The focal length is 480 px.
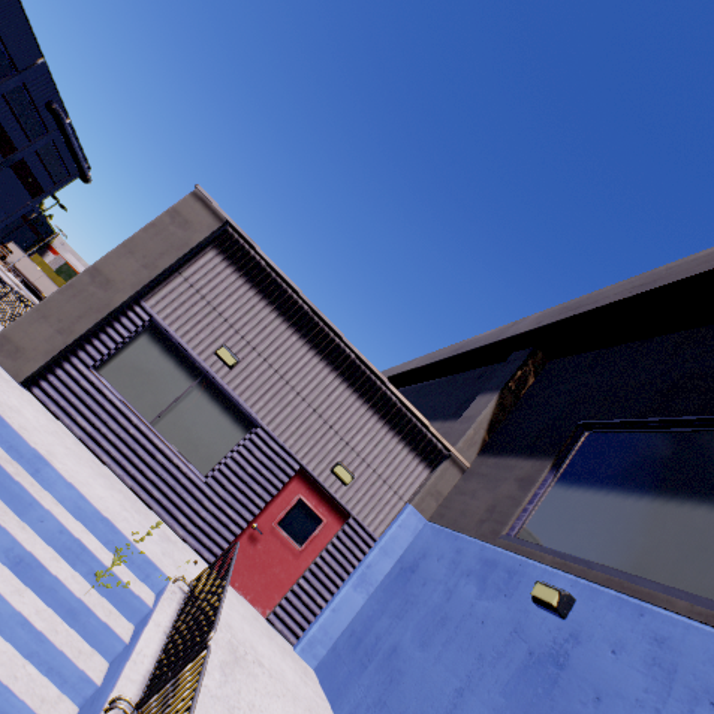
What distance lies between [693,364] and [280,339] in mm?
7456

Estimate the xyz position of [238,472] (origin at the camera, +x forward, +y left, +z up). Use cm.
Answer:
(957, 237, -228)

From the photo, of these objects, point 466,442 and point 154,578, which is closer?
point 154,578

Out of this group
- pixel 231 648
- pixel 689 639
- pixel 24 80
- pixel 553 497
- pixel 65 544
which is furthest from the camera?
pixel 24 80

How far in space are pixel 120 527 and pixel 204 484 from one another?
2835mm

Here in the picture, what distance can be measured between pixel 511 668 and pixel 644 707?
1.69 metres

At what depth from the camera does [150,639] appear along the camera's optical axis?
208 inches

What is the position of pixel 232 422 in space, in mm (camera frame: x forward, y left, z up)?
(9799, 2555, -1331)

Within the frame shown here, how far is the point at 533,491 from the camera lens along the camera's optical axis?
840cm

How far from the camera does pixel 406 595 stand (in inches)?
347

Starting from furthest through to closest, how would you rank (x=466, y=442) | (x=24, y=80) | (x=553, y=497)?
(x=24, y=80)
(x=466, y=442)
(x=553, y=497)

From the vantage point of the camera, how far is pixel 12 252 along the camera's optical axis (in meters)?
73.8

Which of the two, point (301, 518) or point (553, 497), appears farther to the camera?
point (301, 518)

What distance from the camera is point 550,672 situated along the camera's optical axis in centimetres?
553

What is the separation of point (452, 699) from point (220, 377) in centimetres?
659

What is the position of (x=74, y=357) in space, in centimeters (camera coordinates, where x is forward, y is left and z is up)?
(899, 538, 1)

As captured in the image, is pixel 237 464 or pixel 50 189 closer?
pixel 237 464

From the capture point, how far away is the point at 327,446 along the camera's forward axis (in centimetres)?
1018

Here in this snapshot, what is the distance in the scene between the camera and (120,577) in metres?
5.94

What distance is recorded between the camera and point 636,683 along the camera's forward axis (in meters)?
4.76

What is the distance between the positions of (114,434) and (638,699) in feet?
28.2

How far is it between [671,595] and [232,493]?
718 cm

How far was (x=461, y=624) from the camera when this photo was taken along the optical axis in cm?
717
